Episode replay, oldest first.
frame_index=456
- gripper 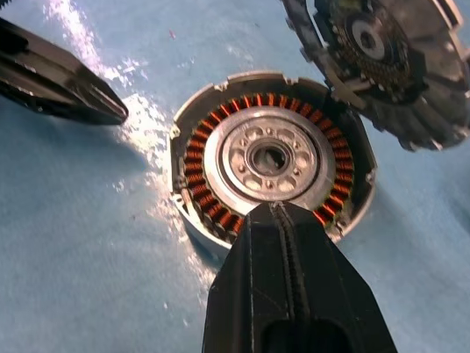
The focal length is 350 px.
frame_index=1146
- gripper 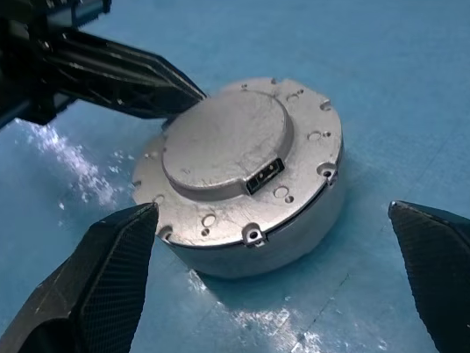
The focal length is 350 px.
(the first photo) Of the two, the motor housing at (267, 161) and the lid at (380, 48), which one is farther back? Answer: motor housing
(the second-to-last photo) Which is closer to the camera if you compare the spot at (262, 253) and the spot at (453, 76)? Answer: spot at (262, 253)
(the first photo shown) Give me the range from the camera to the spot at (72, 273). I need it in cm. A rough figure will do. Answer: 17
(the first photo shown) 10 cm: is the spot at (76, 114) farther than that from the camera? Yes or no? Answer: Yes
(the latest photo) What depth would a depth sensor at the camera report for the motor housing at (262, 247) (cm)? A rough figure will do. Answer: 12
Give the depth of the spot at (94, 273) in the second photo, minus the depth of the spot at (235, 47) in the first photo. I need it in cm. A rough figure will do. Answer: -17
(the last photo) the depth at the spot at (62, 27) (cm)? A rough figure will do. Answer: 15
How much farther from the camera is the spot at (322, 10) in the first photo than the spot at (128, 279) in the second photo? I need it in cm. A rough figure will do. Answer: 6
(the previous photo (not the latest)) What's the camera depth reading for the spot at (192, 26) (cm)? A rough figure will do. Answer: 24
